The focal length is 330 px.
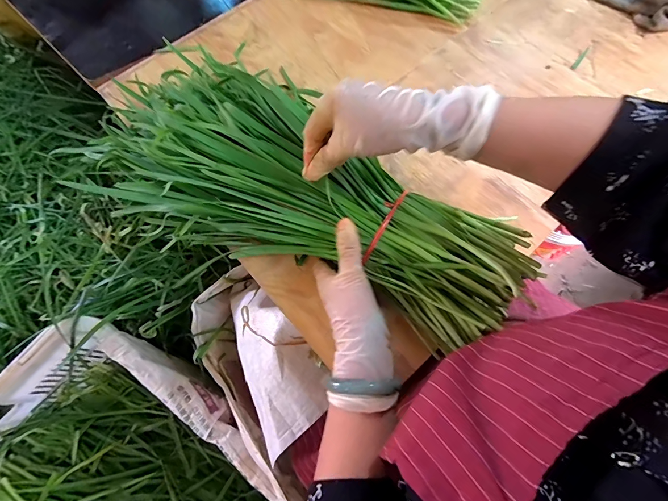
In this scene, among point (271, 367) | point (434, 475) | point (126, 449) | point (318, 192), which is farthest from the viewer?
point (126, 449)

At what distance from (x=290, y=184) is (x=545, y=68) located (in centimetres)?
46.5

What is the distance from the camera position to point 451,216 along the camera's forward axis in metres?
0.334

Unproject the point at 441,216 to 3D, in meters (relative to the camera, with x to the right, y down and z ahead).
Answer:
(0.108, -0.035, 0.331)

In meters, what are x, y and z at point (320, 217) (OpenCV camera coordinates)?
(-0.013, -0.034, 0.333)

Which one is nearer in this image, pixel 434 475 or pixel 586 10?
pixel 434 475

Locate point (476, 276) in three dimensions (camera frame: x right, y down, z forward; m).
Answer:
(0.134, 0.025, 0.309)

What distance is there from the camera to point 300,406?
1.273 ft

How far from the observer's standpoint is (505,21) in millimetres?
553

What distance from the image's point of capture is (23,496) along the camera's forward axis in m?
0.515

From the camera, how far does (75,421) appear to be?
0.582 metres

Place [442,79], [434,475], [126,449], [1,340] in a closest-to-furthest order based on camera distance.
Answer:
1. [434,475]
2. [442,79]
3. [126,449]
4. [1,340]

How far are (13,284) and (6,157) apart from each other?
26.7 cm

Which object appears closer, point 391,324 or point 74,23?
point 391,324

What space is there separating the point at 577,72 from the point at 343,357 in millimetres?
573

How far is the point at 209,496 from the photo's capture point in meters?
0.549

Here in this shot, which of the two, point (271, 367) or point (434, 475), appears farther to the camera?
point (271, 367)

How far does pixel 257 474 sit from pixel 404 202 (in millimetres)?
420

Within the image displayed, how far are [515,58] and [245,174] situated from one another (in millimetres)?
475

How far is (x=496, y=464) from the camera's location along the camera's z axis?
183 millimetres

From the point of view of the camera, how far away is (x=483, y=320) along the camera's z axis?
31.6cm

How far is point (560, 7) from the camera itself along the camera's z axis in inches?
22.28

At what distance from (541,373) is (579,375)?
0.020m
